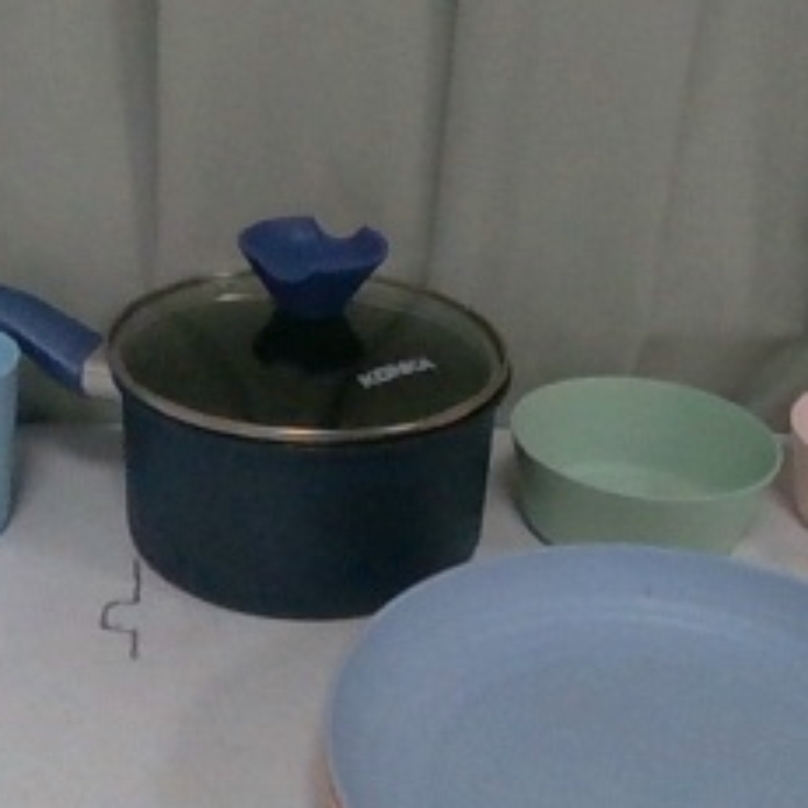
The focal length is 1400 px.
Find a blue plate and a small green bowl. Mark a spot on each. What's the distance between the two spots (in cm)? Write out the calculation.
Blue plate: pixel (676, 788), depth ≈ 47.0 cm
Small green bowl: pixel (655, 463), depth ≈ 66.8 cm
Difference in the image plane ≈ 12.9 cm
Depth difference = 66.8 - 47.0 = 19.8 cm
Total distance = sqrt(difference in the image plane^2 + depth difference^2) = sqrt(12.9^2 + 19.8^2) = 23.6 cm
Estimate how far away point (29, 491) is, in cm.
66.2
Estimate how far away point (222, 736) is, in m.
0.51
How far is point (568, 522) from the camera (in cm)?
60.9
